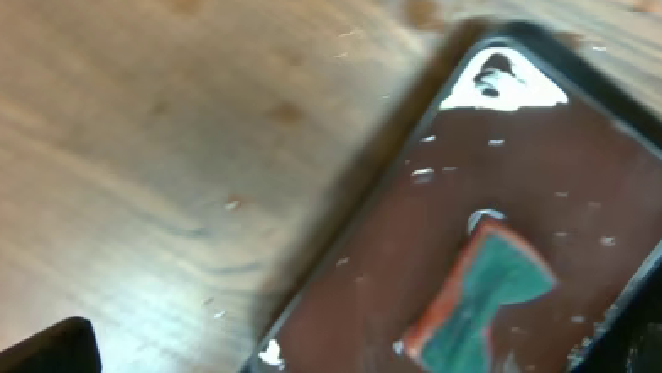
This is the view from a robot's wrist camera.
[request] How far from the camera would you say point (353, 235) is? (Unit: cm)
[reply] About 32.9 centimetres.
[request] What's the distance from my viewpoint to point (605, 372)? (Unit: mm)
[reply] About 330 millimetres.
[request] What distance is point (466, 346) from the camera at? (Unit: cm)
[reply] About 33.9 centimetres.
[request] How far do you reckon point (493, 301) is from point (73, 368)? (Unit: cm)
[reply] About 27.6 centimetres.
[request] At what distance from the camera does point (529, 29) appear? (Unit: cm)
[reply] About 29.9 centimetres.
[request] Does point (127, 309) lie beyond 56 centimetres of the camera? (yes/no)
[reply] No.
